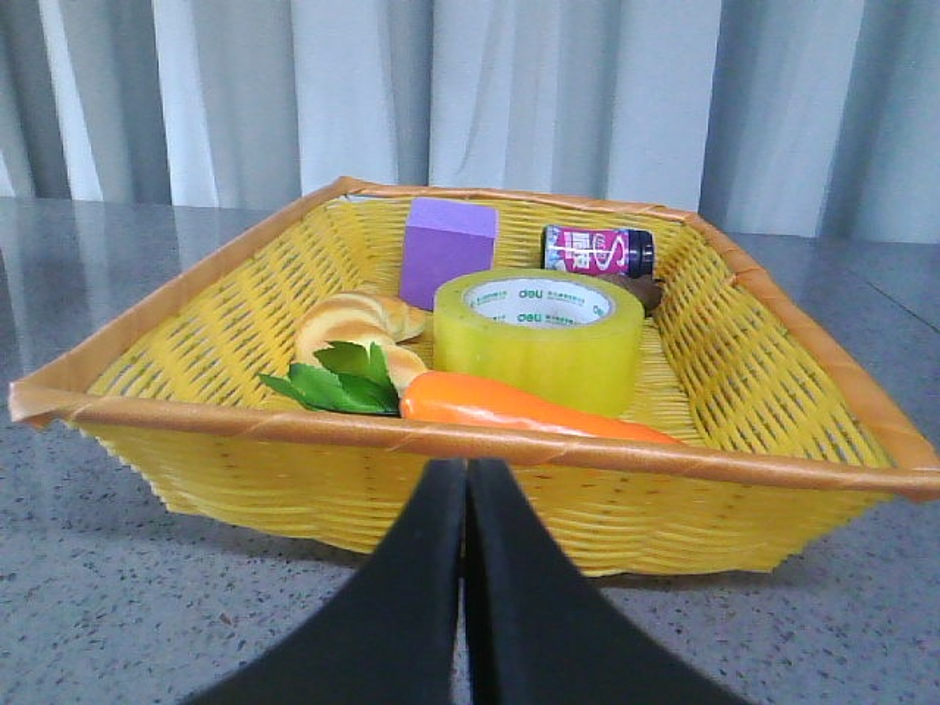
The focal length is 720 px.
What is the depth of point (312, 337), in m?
0.370
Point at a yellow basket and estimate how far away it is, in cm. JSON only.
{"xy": [798, 444], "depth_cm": 28.5}
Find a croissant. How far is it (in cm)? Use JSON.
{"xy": [354, 316], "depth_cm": 37.5}
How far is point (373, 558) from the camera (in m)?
0.082
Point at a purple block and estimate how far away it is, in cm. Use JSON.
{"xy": [448, 234], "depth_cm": 46.6}
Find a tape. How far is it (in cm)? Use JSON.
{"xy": [555, 334], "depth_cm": 34.0}
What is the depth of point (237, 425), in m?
0.213
